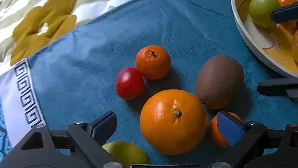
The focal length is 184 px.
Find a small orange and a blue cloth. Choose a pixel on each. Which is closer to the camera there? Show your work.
Small orange: pixel (153, 63), depth: about 19.2 cm
Blue cloth: pixel (190, 29), depth: about 25.0 cm
Comparison: 19.2 < 25.0
Closer: small orange
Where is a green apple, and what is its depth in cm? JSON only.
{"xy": [127, 152], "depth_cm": 13.7}
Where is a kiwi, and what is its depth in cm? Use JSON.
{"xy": [219, 81], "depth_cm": 18.2}
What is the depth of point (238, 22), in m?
0.221
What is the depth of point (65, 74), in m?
0.204
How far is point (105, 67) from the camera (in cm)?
21.4
